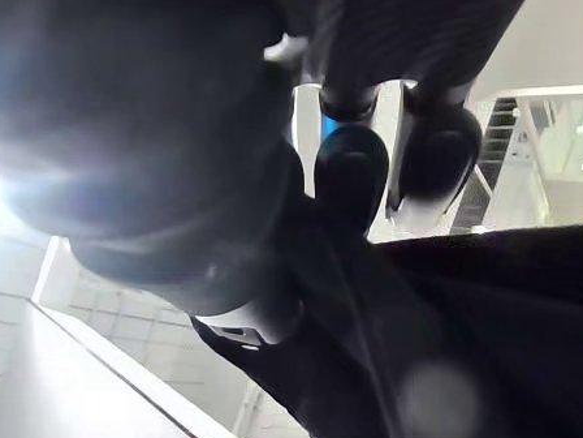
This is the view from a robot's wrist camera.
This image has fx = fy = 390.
farther from camera: pixel (457, 425) than pixel (57, 3)?
=> yes
Is pixel (322, 60) out past 13 centimetres from the camera?
=> no
How far from the camera would you say pixel (397, 390) is? Roughly is fine. Spell it out.
=> seven centimetres
Tell me the distance from the viewpoint to pixel (462, 347). Roughly is fine. Spell it out.
=> seven centimetres
